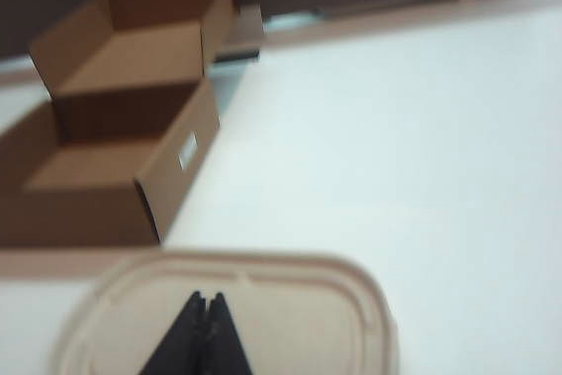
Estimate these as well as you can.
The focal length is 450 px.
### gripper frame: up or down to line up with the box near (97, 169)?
It's down in the gripper's frame.

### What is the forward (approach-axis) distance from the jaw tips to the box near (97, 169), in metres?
Roughly 0.325 metres.

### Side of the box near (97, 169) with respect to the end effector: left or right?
Confirmed: left.

